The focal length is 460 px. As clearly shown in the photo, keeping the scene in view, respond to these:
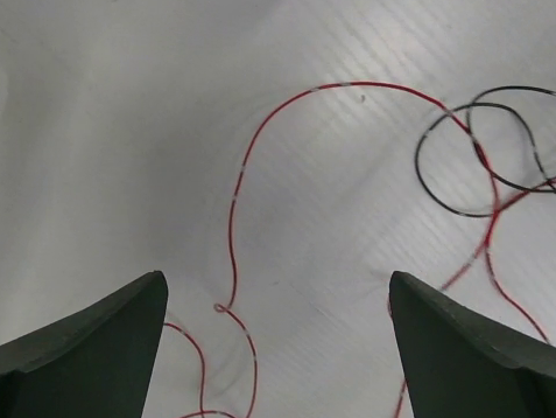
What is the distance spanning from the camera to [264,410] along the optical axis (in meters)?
0.253

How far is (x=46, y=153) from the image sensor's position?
0.220 meters

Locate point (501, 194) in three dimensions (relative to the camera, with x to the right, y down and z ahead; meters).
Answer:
(0.105, -0.007, 0.215)

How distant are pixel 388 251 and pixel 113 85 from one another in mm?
153

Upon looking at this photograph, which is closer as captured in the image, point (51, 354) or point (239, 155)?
point (51, 354)

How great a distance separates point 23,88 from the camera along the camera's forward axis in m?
0.213

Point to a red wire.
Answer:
(240,178)

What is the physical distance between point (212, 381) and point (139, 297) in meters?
0.145

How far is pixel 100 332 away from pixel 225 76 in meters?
0.143

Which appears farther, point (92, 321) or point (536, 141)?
point (536, 141)

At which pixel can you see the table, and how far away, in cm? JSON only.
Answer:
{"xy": [81, 83], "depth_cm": 21.4}

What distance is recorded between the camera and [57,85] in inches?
8.42

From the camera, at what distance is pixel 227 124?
216mm

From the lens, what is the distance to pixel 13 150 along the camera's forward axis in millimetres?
217

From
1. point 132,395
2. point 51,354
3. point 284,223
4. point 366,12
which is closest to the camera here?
point 51,354

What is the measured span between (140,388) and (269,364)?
0.130 meters

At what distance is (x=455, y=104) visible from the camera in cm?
20.7

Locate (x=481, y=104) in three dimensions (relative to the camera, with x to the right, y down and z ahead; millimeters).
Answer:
(90, -46, 206)

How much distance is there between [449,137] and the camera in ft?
0.691
